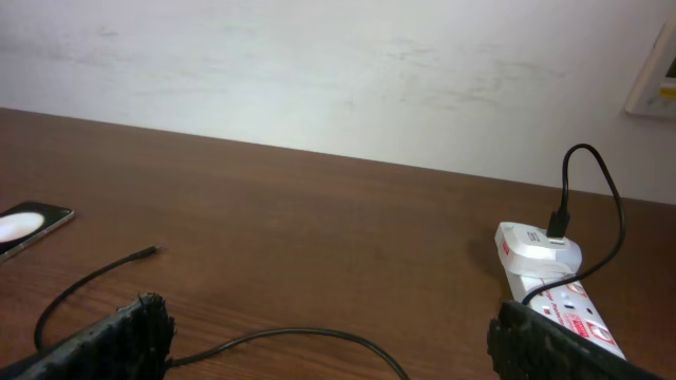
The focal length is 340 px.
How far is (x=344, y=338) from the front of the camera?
29.1 centimetres

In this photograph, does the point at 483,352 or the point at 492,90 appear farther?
the point at 492,90

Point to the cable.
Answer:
(288,331)

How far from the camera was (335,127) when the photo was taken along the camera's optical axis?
0.616 meters

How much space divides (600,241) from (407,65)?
1.215 feet

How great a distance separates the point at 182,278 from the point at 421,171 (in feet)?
1.390

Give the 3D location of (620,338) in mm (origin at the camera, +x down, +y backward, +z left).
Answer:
(138, -312, -263)

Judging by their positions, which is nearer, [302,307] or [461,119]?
[302,307]

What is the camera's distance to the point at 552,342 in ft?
0.233

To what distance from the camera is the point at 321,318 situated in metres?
0.308

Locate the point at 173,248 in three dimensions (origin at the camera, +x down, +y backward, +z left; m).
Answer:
(0.066, -0.375, 0.177)

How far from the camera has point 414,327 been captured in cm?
30.7

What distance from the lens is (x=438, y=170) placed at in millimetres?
612

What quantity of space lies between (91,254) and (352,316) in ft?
0.914

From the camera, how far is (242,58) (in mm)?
594

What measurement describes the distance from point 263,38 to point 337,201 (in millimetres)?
307

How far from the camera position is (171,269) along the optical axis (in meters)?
0.346

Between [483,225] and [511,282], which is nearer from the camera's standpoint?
[511,282]
